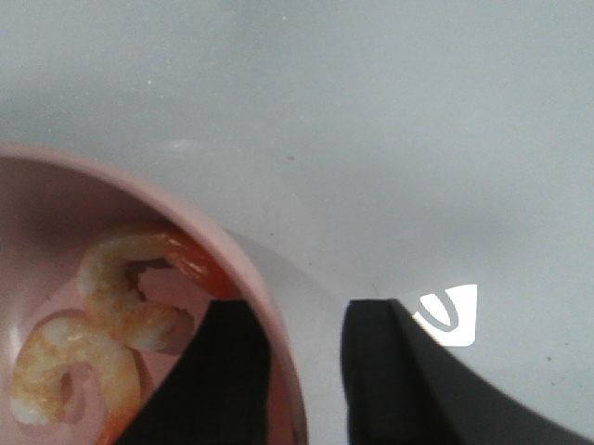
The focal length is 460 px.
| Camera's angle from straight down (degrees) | 10 |
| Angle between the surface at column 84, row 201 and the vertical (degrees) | 54 |
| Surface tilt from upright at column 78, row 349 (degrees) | 81 |
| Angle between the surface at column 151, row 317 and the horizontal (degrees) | 9 |
